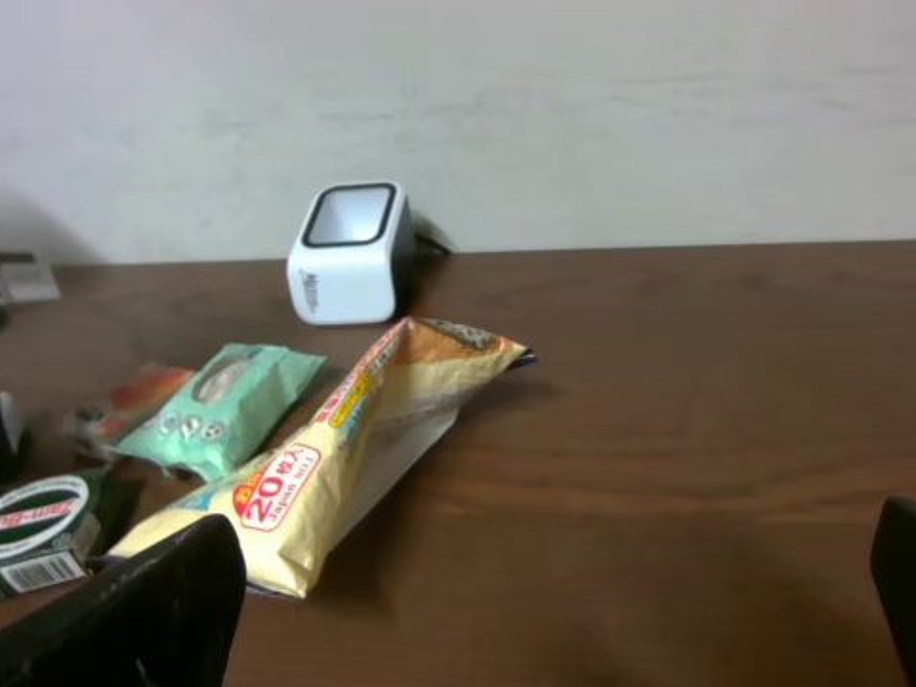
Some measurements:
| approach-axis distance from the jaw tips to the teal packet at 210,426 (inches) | 9.2 |
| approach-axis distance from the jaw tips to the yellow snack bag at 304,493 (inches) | 5.0 |
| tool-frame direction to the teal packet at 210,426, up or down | down |
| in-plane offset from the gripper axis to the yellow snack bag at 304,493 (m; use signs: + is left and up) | 0.098, -0.088 |
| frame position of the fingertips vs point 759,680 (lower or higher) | higher |
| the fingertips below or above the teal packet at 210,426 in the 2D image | below |
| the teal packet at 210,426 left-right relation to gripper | left |
